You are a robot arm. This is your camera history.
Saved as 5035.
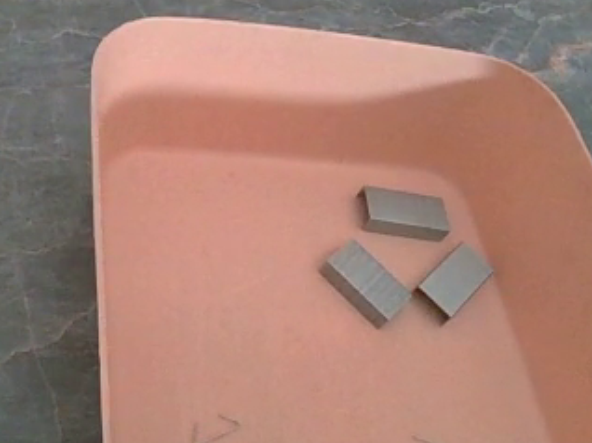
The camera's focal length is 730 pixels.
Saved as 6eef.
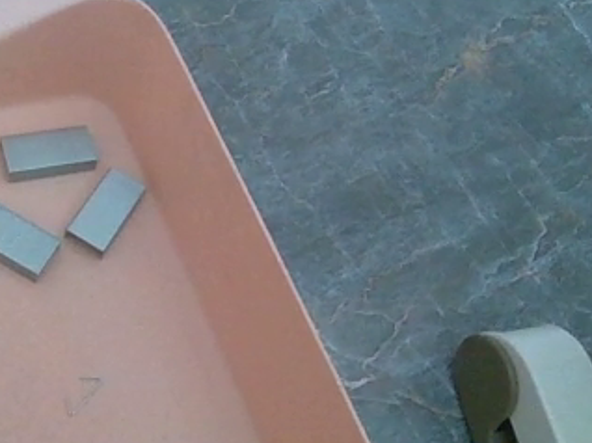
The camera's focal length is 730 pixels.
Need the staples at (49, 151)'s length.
About 1.1 inches
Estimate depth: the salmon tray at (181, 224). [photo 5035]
About 7.9 inches
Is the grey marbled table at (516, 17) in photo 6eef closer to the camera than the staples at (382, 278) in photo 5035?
No
